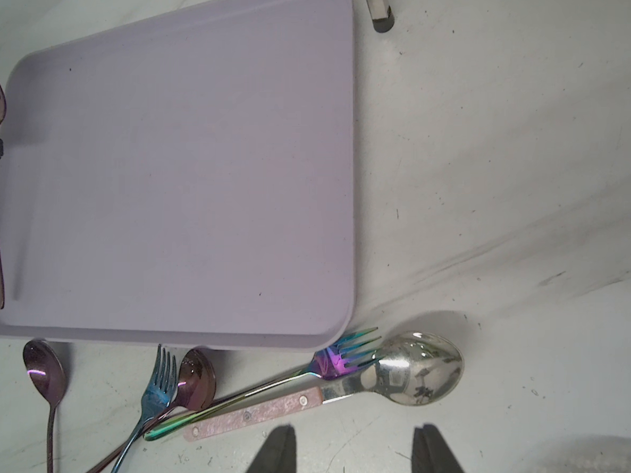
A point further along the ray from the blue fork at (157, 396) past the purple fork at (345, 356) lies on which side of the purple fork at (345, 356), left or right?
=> right
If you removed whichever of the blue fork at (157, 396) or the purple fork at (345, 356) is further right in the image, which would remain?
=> the blue fork
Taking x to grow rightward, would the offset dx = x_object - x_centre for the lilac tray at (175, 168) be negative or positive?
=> negative
